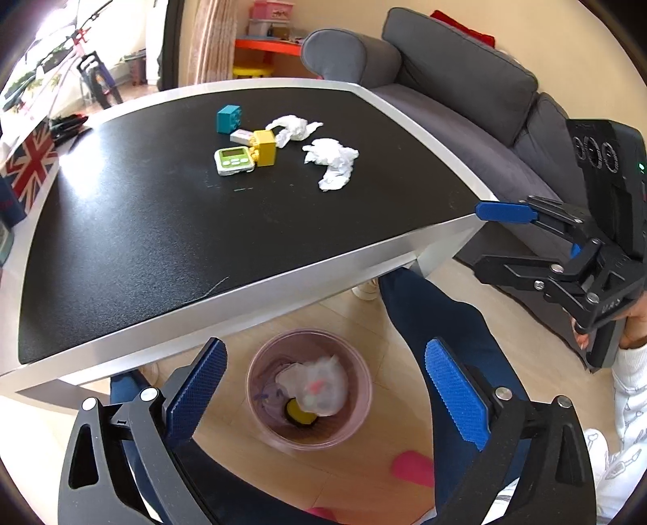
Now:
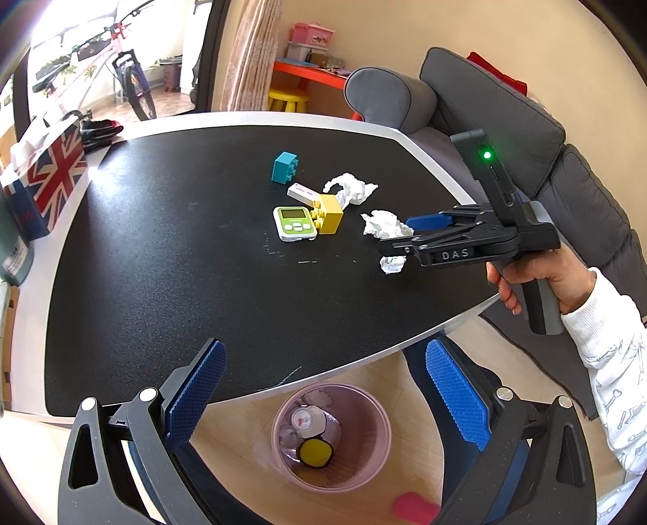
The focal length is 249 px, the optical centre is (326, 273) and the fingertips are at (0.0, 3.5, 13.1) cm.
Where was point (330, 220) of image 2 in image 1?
[265, 151]
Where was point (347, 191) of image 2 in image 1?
[288, 129]
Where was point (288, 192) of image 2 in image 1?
[230, 138]
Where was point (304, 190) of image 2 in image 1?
[246, 134]
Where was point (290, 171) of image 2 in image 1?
[233, 120]
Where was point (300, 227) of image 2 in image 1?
[238, 161]
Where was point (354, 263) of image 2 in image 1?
[291, 186]
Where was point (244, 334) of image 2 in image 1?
[179, 253]
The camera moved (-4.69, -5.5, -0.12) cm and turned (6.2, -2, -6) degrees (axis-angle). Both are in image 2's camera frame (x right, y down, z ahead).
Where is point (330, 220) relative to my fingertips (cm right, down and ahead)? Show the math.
Match in image 1: (265, 151)
Lens distortion: too large to triangulate
Depth by eye ≈ 25.2 cm
Right of the camera = (x - centre x) × depth / focal length = (330 - 326) × 25.2 / 249 = 0.4 cm
Down from the camera = (y - centre y) × depth / focal length = (220 - 273) × 25.2 / 249 = -5.4 cm
From the fingertips = (right, down, depth) - fingertips = (0.4, -5.4, 25.2) - (0.0, 3.5, 13.1) = (0.4, -8.9, 12.1) cm
Between the fingers? no
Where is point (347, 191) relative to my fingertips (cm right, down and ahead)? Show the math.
Match in image 1: (288, 129)
Lens distortion: too large to triangulate
Depth by eye ≈ 30.0 cm
Right of the camera ≈ 2.7 cm
Down from the camera ≈ -10.4 cm
From the fingertips = (right, down, depth) - fingertips = (2.7, -10.4, 30.0) - (0.0, 3.5, 13.1) = (2.7, -13.9, 16.9) cm
Between the fingers? no
